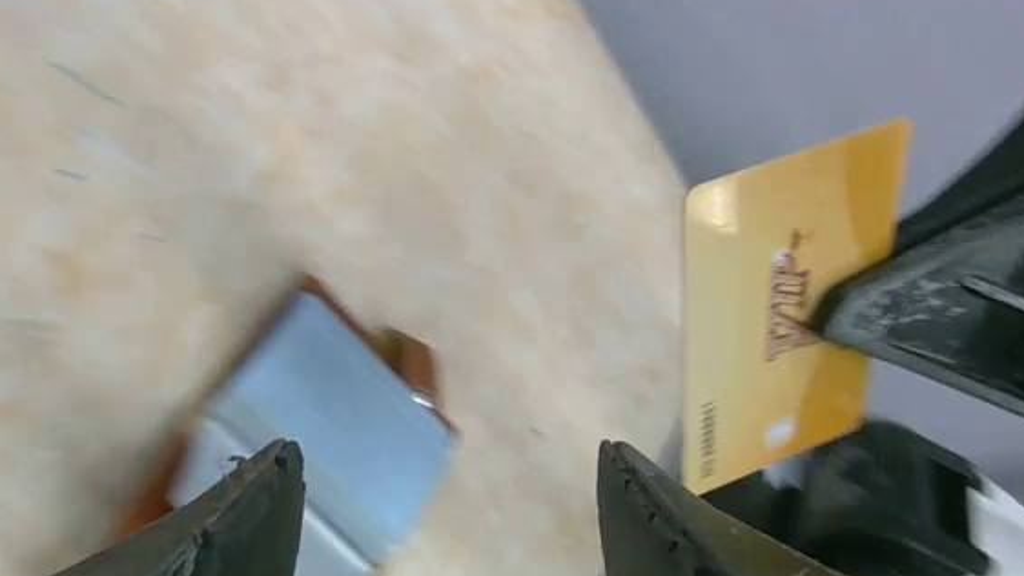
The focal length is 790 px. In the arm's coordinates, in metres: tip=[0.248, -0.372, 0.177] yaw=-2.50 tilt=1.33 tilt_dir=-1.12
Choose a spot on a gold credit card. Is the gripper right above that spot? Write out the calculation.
Gold credit card: at (791, 221)
Spot straight below the gripper: (152, 558)
Offset right in the picture ≈ 0.048 m
Offset up in the picture ≈ 0.048 m
Picture right, in the arm's axes = (cos(yaw), sin(yaw)) = (cos(-2.50), sin(-2.50)) = (-0.801, -0.598)
Picture up, in the arm's axes = (-sin(yaw), cos(yaw)) = (0.598, -0.801)
Move = offset right × picture right + offset up × picture up = 0.048 × (-0.801, -0.598) + 0.048 × (0.598, -0.801) = (-0.010, -0.067) m
Goal = tip + move = (0.248, -0.372) + (-0.010, -0.067) = (0.238, -0.439) m
Length of the move = √((-0.010)² + (-0.067)²) = 0.068 m
Lined up (within 0.02 m)? 0.068 ≥ 0.02, so no
